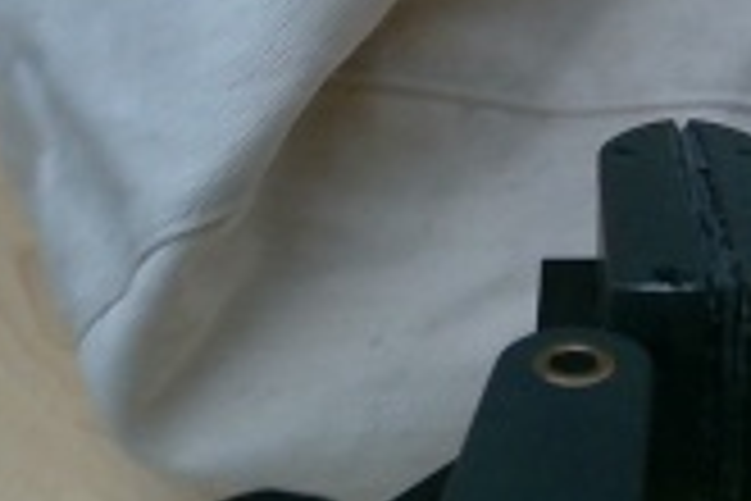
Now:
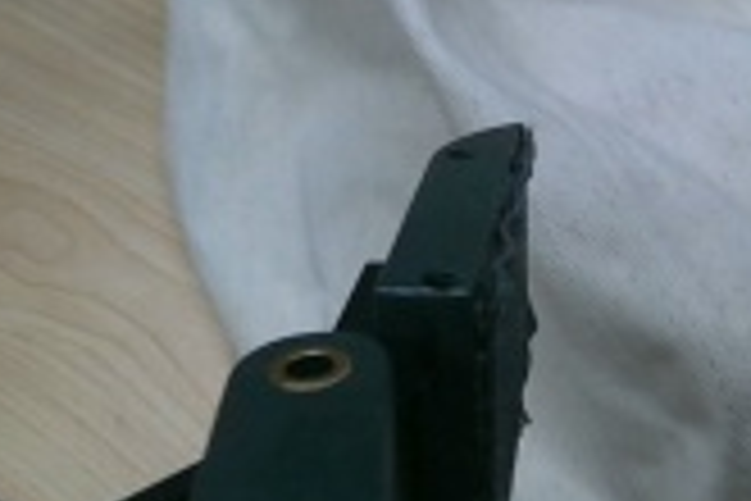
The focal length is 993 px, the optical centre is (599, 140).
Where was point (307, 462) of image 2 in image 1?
on the gripper
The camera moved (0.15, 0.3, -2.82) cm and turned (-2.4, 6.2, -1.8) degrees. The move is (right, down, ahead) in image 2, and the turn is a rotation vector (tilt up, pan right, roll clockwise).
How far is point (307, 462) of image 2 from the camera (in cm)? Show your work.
Match in image 1: it moves with the camera, so can't triangulate
Depth by eye ≈ 5.9 cm
